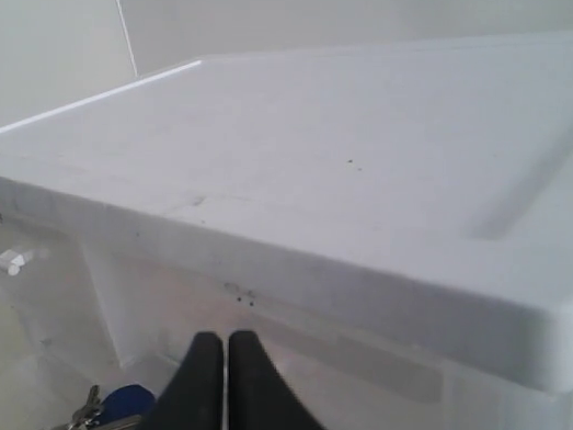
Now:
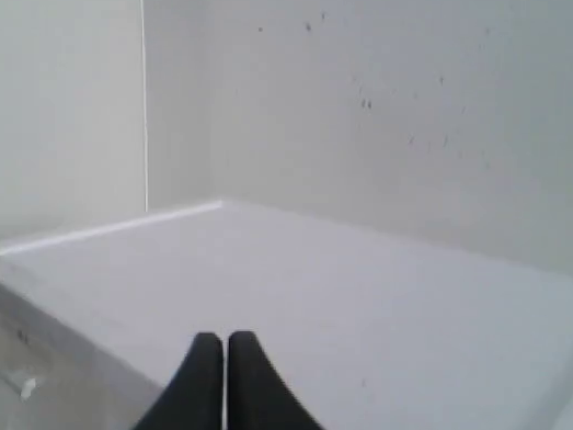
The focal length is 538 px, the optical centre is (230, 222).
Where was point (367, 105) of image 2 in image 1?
out of view
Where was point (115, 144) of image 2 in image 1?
[95, 47]
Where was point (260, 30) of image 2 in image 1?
out of view
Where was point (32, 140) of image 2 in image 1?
[7, 59]
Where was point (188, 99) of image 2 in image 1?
out of view
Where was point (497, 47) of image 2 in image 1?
out of view
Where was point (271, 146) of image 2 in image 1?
[255, 8]
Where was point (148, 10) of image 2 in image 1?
out of view
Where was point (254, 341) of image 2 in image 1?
on the gripper
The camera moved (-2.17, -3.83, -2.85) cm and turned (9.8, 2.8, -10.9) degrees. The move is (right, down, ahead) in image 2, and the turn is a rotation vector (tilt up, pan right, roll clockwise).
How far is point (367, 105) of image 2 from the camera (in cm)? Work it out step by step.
Same point in image 1: out of view, so can't triangulate
Depth by eye ≈ 66.7 cm
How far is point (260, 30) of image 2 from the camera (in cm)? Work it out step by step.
Same point in image 1: out of view, so can't triangulate
Depth by eye ≈ 78.0 cm
